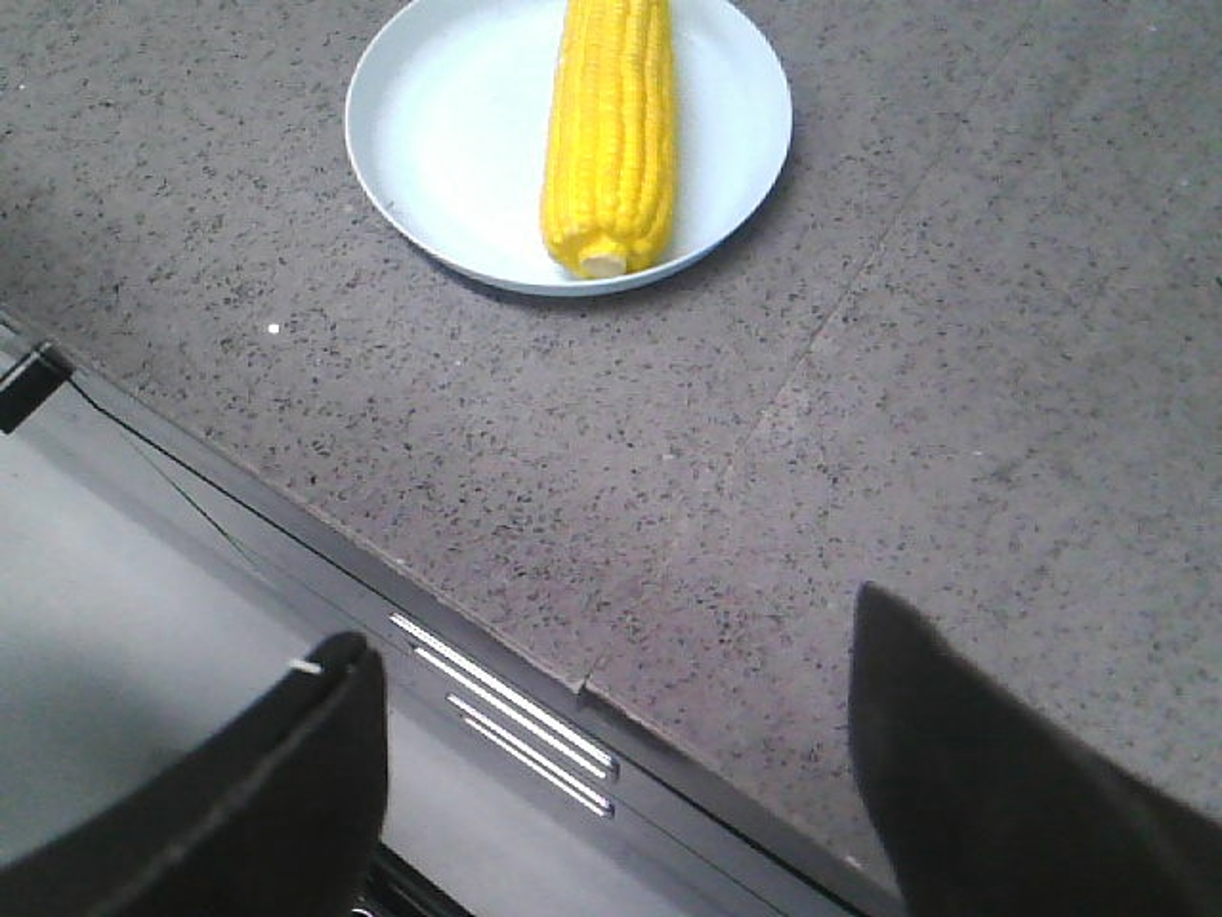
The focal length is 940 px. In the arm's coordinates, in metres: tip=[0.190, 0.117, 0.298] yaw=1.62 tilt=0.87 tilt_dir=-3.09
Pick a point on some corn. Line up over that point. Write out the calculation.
Corn: at (608, 182)
Where the gripper would land: (630, 859)
Gap right in the picture ≈ -0.003 m
Gap up in the picture ≈ 0.218 m
Picture right, in the arm's axes = (cos(yaw), sin(yaw)) = (cos(1.62), sin(1.62)) = (-0.049, 0.999)
Picture up, in the arm's axes = (-sin(yaw), cos(yaw)) = (-0.999, -0.049)
Move = gap right * picture right + gap up * picture up = -0.003 * (-0.049, 0.999) + 0.218 * (-0.999, -0.049) = (-0.218, -0.014) m
Target = tip + move = (0.190, 0.117) + (-0.218, -0.014) = (-0.028, 0.103) m
Distance to move = sqrt((-0.218)^2 + (-0.014)^2) = 0.218 m
Lined up before the move (within 0.02 m)? 0.218 >= 0.02, so no
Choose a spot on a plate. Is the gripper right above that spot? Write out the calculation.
Plate: at (447, 109)
Where the gripper would land: (630, 859)
Gap right in the picture ≈ -0.073 m
Gap up in the picture ≈ 0.299 m
Picture right, in the arm's axes = (cos(yaw), sin(yaw)) = (cos(1.62), sin(1.62)) = (-0.049, 0.999)
Picture up, in the arm's axes = (-sin(yaw), cos(yaw)) = (-0.999, -0.049)
Move = gap right * picture right + gap up * picture up = -0.073 * (-0.049, 0.999) + 0.299 * (-0.999, -0.049) = (-0.295, -0.088) m
Target = tip + move = (0.190, 0.117) + (-0.295, -0.088) = (-0.105, 0.029) m
Distance to move = sqrt((-0.295)^2 + (-0.088)^2) = 0.308 m
Lined up (within 0.02 m)? 0.308 >= 0.02, so no
